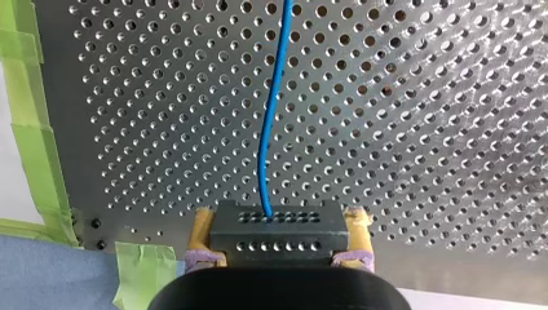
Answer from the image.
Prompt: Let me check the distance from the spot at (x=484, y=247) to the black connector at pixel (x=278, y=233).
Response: approx. 13.4 inches

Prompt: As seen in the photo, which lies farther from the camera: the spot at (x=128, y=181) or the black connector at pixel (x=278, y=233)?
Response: the spot at (x=128, y=181)

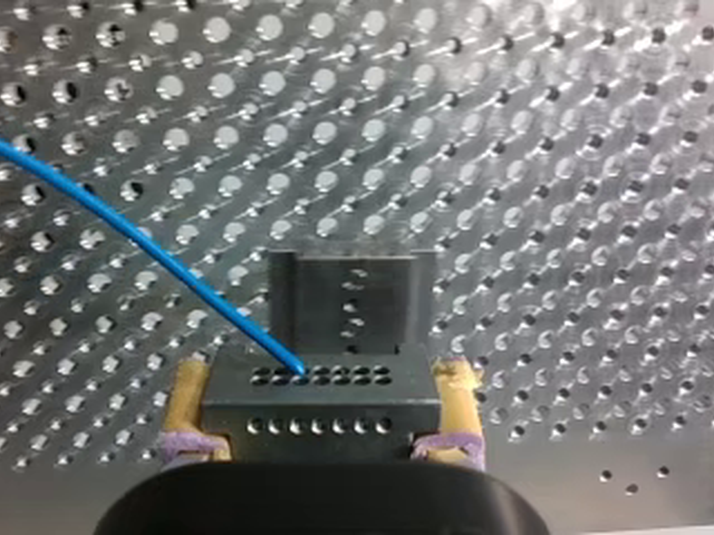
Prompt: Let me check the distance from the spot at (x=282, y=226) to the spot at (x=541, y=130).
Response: approx. 4.4 inches

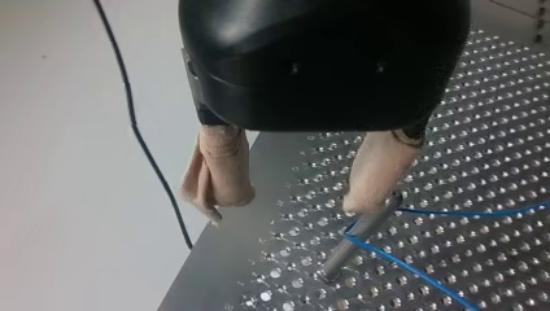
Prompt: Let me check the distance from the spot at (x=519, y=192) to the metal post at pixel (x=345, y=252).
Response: approx. 9.1 inches

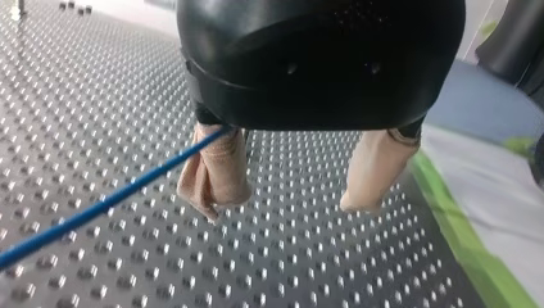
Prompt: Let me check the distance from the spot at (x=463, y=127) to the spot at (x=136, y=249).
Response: approx. 28.9 inches

